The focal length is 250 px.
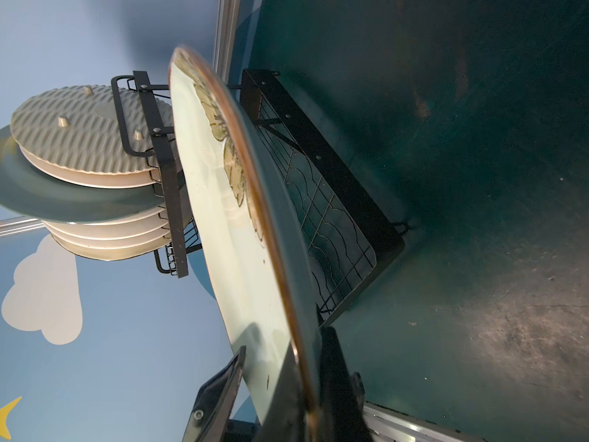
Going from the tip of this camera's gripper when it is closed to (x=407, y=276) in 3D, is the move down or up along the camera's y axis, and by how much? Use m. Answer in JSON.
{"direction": "down", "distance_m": 0.023}

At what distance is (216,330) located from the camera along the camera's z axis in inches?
34.47

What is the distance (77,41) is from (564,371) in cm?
76.1

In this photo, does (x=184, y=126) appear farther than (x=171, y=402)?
No

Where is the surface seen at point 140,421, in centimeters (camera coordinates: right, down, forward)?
(-42.1, 51.2, 73.9)

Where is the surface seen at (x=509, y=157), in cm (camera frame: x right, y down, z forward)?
(18.2, -5.0, 20.0)

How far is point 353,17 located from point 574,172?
272mm

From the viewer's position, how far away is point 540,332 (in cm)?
21.7

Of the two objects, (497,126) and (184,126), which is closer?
(184,126)

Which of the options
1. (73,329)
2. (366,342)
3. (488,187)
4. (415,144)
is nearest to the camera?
(488,187)

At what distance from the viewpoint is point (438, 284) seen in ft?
0.951

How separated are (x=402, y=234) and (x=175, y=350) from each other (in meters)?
0.803

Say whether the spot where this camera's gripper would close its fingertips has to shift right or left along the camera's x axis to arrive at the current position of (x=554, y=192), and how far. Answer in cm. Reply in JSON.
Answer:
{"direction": "right", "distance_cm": 19.8}

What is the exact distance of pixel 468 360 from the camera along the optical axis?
0.935 ft

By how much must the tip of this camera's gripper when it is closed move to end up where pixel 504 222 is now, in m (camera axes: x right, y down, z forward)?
(0.186, -0.043, 0.119)

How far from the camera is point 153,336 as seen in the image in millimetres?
812

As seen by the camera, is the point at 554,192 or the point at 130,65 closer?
the point at 554,192

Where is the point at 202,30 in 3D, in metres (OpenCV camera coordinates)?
(-0.185, -0.359, 0.480)

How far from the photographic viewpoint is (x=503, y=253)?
22.5 cm

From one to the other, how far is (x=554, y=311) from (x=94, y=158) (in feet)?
1.479

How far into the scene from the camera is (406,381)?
382 mm

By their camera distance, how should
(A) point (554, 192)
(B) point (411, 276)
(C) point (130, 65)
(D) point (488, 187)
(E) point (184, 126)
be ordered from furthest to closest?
(C) point (130, 65), (B) point (411, 276), (D) point (488, 187), (A) point (554, 192), (E) point (184, 126)

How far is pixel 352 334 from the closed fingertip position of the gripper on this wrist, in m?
0.421

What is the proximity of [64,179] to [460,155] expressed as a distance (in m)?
0.406

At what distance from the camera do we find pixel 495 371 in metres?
0.261

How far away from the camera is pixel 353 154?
0.354 m

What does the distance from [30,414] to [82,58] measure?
80.3 cm
